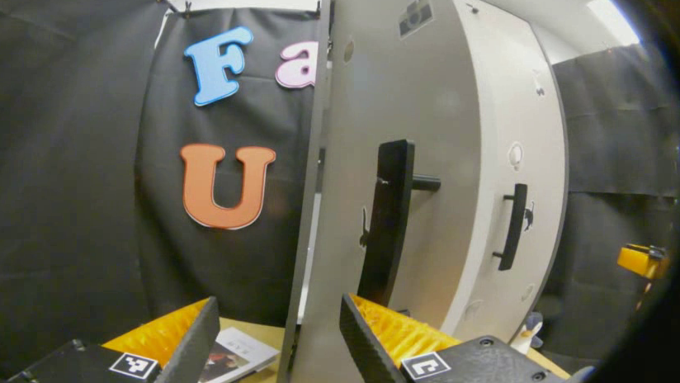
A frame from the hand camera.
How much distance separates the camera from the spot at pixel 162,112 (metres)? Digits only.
0.772
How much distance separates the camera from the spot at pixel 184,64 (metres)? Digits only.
0.778
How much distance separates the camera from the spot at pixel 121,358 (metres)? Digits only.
0.049
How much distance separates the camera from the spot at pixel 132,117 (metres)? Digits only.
0.656
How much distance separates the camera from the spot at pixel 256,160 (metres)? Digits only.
0.890
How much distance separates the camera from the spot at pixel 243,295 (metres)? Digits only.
0.920
